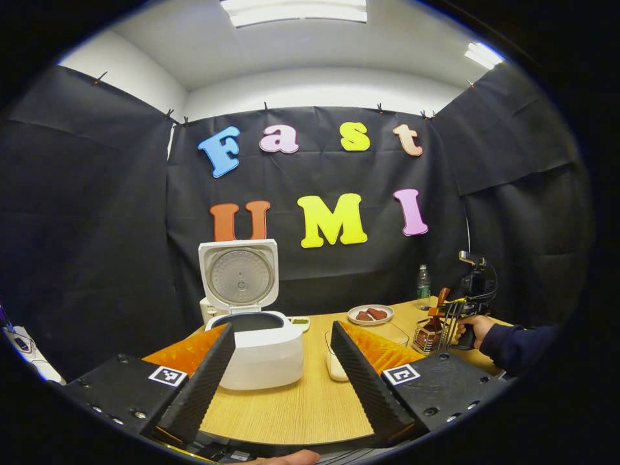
Measured point to point, the dark slatted chopstick holder @ (429, 334) and the spot at (332, 218) are 29.2 inches apart.
The image puts the white rice cooker @ (261, 352) at a depth of 11.9 inches.
Checking the spot at (357, 290) against the dark slatted chopstick holder @ (429, 334), the one with less depth is the dark slatted chopstick holder @ (429, 334).
From the camera's viewpoint, the closer of the spot at (188, 152) and the spot at (151, 312) is the spot at (151, 312).
From the look of it, the spot at (201, 210) is 38.0 inches from the camera.
